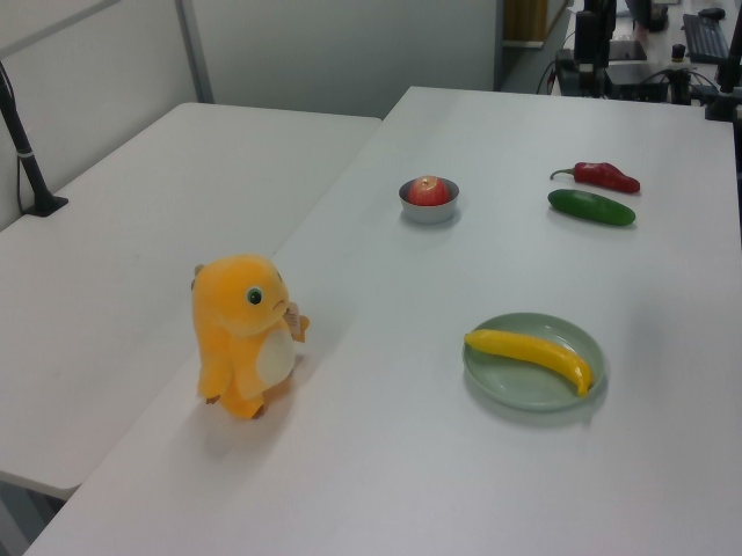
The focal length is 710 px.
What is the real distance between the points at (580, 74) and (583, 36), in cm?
5.6
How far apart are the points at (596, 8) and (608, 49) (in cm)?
11.1
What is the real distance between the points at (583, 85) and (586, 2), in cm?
10.3
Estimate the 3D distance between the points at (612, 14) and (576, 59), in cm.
9.4
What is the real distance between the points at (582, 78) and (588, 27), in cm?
7.1
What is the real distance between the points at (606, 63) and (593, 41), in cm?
13.1
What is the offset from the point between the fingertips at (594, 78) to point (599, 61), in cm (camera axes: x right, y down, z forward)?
1.7, -3.1, 2.7
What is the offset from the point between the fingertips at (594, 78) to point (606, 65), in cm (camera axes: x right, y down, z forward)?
2.6, -2.5, 2.5
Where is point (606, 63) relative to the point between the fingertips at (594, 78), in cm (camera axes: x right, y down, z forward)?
2.6, -2.8, 2.3
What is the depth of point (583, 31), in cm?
89.9
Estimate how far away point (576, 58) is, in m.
0.909
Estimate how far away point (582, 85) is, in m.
0.942
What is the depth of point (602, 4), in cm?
90.6
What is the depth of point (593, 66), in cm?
93.0
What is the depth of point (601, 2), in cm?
90.4
